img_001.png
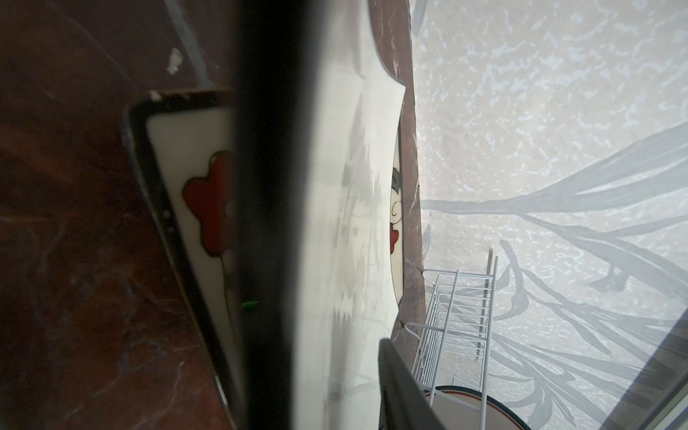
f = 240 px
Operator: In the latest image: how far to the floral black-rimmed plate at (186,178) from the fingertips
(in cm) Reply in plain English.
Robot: roughly 8.3 centimeters
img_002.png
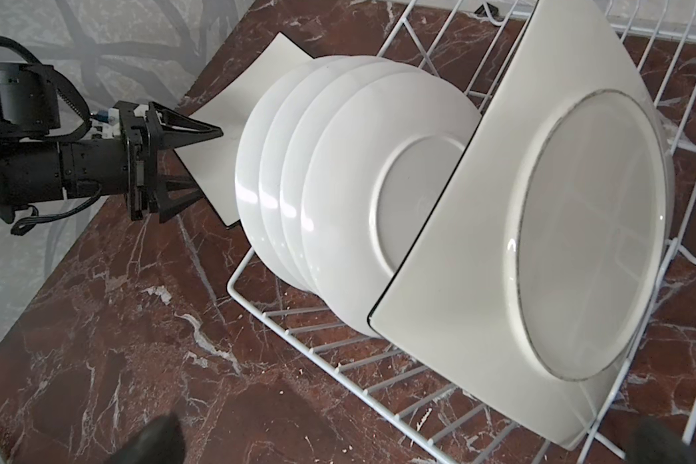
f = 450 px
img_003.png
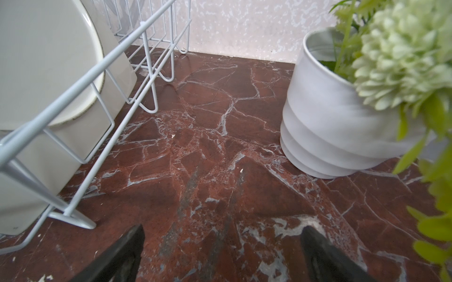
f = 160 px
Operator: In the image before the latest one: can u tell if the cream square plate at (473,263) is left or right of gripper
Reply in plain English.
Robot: Looks like right.
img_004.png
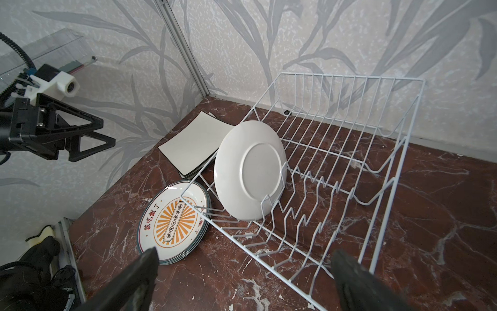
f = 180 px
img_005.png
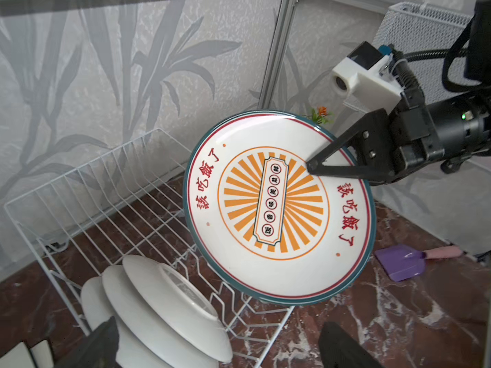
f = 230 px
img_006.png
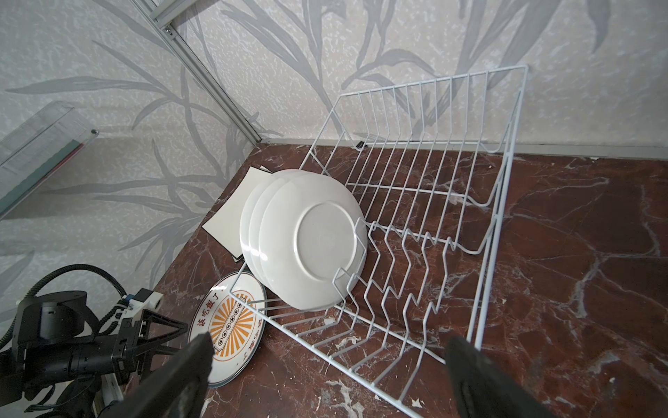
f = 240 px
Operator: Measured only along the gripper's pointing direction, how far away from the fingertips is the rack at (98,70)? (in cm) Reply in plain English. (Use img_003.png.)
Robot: The rack at (98,70) is 4.7 centimeters ahead.
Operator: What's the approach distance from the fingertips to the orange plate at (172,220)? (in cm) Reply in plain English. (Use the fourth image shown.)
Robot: I'd say 28.1 centimeters.
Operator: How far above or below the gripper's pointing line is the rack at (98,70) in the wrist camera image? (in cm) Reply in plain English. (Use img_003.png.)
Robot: You need 8.0 centimeters up.
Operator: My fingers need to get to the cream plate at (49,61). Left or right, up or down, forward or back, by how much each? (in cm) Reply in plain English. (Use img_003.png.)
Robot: The move is 14.1 centimeters left, 8.5 centimeters up and 8.7 centimeters forward.
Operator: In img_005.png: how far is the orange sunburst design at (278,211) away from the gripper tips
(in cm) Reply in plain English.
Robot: Approximately 17.4 centimeters.
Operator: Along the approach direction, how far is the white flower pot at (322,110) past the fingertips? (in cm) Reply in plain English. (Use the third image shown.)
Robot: The white flower pot at (322,110) is 6.1 centimeters ahead.
